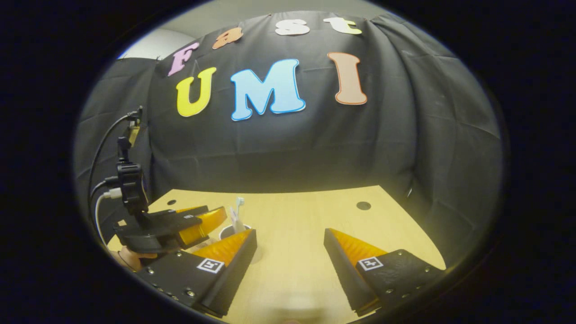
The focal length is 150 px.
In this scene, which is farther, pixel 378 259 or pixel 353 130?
pixel 353 130

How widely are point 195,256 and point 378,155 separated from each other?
728 mm

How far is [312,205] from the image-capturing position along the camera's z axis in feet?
1.552

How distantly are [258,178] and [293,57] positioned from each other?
0.720m

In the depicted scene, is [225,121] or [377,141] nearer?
[377,141]

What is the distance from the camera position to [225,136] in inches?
26.45

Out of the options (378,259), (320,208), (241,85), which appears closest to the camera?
(378,259)

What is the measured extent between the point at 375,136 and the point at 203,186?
0.986 m

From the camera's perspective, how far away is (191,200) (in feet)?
1.772

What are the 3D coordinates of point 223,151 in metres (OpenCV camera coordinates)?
(-0.337, -0.085, 0.692)

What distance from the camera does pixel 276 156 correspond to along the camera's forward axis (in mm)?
655

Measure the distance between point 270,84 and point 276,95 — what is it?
79 mm

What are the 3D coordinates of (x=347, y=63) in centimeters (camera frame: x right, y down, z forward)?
(27.8, -55.6, 47.7)

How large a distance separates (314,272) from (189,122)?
3.161ft

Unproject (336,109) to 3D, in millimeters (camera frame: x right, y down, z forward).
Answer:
(207, -277, 560)

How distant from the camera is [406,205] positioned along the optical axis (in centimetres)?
60.6

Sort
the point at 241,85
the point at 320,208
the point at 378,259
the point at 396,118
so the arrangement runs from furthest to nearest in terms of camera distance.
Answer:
the point at 241,85
the point at 396,118
the point at 320,208
the point at 378,259

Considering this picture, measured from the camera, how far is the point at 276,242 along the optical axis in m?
0.317

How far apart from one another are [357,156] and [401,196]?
41.2cm

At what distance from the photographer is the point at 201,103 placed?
0.643m

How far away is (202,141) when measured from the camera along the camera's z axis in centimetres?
69.5

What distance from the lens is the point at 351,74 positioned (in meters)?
0.493

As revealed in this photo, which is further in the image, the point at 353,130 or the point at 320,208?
the point at 353,130
